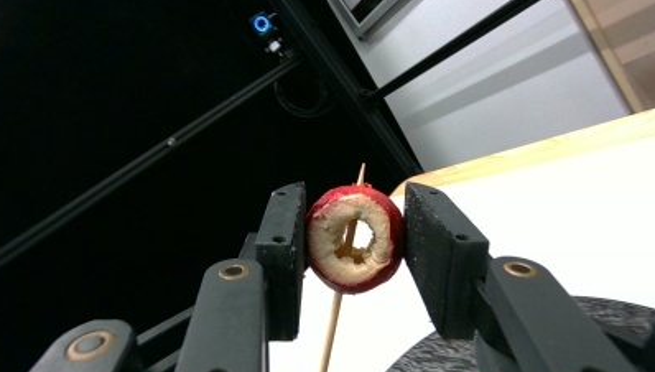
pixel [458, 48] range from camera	1146 millimetres
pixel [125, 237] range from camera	1160 millimetres
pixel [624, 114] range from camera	1231 millimetres
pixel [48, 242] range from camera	1057 millimetres
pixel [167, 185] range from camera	1245 millimetres
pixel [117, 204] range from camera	1161 millimetres
